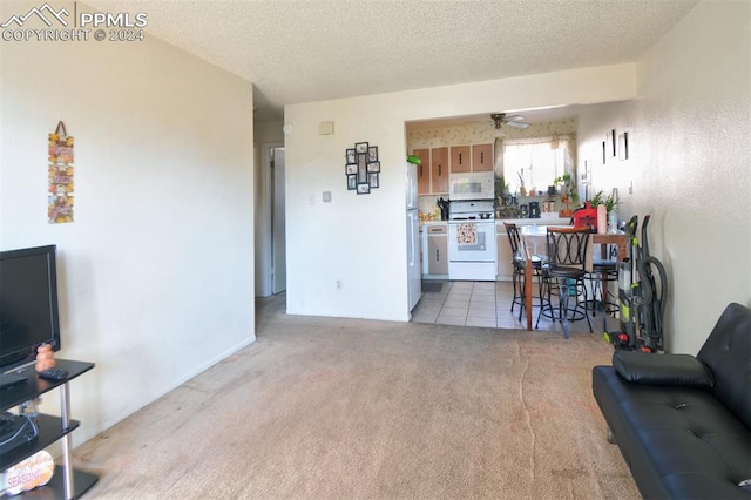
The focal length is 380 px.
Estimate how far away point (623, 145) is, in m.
3.580
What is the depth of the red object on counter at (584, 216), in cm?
374.3
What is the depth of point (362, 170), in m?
4.047
